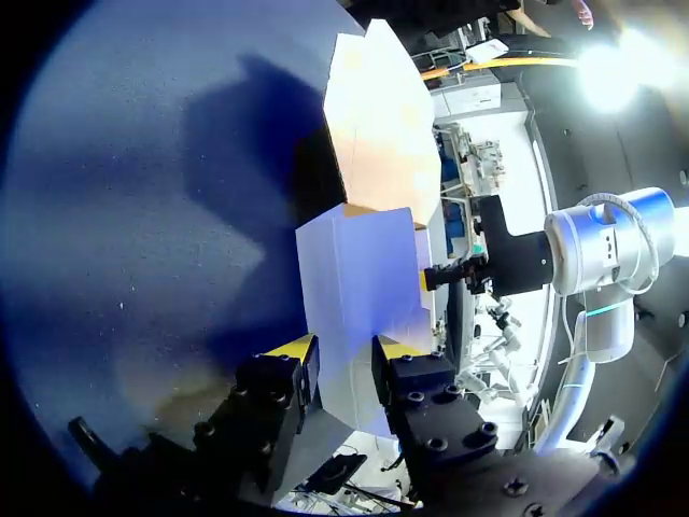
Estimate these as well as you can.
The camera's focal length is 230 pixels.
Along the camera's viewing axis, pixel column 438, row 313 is 20.5 inches out.
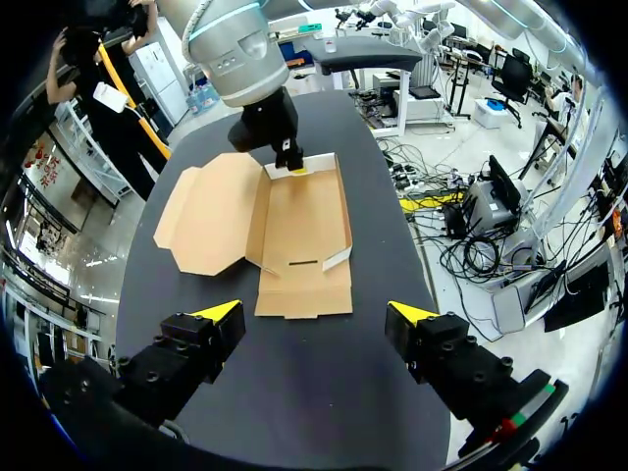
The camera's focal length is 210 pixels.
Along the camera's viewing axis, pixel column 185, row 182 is 13.9 inches out.
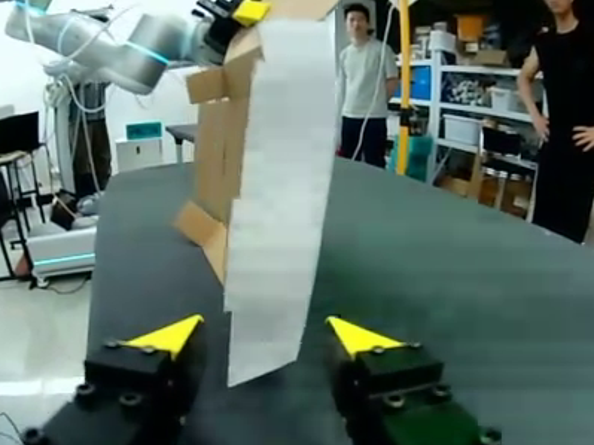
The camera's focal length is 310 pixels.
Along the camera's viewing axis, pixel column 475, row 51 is 84.5 inches out.
